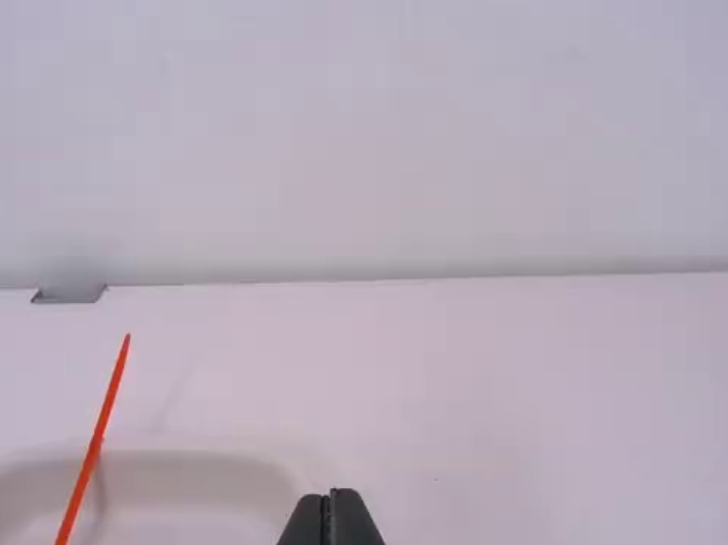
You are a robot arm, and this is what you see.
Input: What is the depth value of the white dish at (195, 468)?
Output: 321 millimetres
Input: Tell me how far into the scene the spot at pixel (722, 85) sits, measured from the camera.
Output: 554 millimetres
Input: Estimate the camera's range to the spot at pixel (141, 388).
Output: 424 millimetres
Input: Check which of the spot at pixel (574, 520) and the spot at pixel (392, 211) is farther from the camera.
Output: The spot at pixel (392, 211)
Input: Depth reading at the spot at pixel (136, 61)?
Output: 501 millimetres
